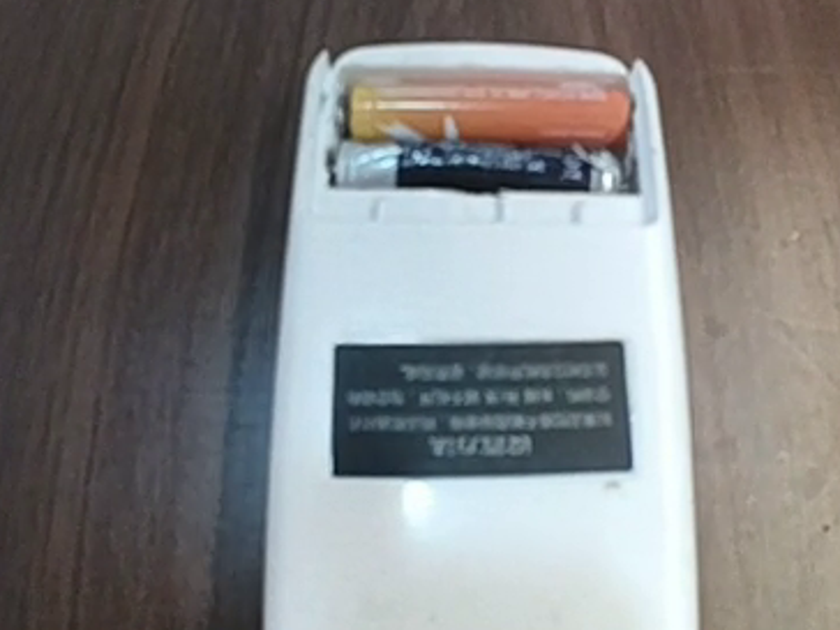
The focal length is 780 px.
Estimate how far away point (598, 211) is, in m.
0.105
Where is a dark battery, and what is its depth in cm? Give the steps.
Pixel: (471, 167)
Endpoints: (335, 168), (621, 168)
Span in the image = 621 - 335 = 286 px
True span ≈ 4.2 cm
Depth = focal length * true span / span in the image = 780 * 4.2 / 286 = 11.5 cm
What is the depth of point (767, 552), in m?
0.107
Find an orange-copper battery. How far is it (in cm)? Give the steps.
Pixel: (451, 109)
Endpoints: (347, 107), (631, 114)
Span in the image = sqrt((631 - 347)^2 + (114 - 107)^2) = 284 px
True span ≈ 4.2 cm
Depth = focal length * true span / span in the image = 780 * 4.2 / 284 = 11.5 cm
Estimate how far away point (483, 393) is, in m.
0.094
